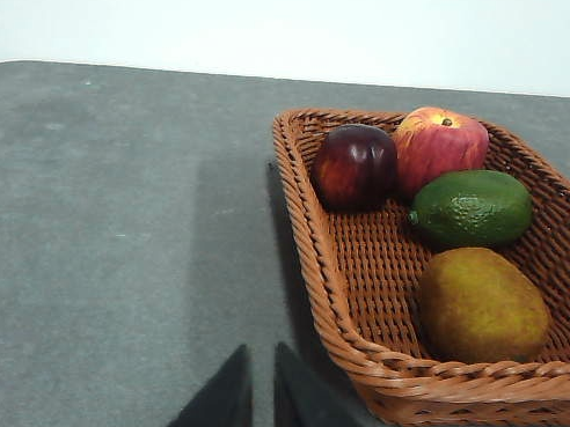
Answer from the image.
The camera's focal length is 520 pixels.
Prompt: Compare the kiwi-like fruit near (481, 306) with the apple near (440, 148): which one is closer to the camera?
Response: The kiwi-like fruit is closest.

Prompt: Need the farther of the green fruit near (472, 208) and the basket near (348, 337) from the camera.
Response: The green fruit, it's more distant.

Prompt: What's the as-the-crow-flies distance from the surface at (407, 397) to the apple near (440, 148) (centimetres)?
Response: Straight line: 22 centimetres.

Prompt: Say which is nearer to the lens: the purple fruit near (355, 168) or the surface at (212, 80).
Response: The nearer one is the purple fruit near (355, 168).

